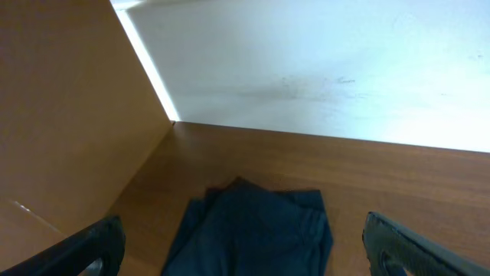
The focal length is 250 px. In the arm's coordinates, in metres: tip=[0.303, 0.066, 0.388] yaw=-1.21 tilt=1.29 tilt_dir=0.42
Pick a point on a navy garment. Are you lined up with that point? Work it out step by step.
Navy garment: at (254, 232)
Going straight down, the gripper lands: below the picture
Gap right in the picture ≈ -0.047 m
Gap up in the picture ≈ 0.180 m
Picture right, in the arm's axes = (cos(yaw), sin(yaw)) = (cos(-1.21), sin(-1.21)) = (0.353, -0.936)
Picture up, in the arm's axes = (-sin(yaw), cos(yaw)) = (0.936, 0.353)
Move = gap right × picture right + gap up × picture up = -0.047 × (0.353, -0.936) + 0.180 × (0.936, 0.353) = (0.152, 0.108) m
Target = tip + move = (0.303, 0.066) + (0.152, 0.108) = (0.455, 0.174) m
Length of the move = √(0.152² + 0.108²) = 0.186 m
Lined up (within 0.02 m)? 0.186 ≥ 0.02, so no
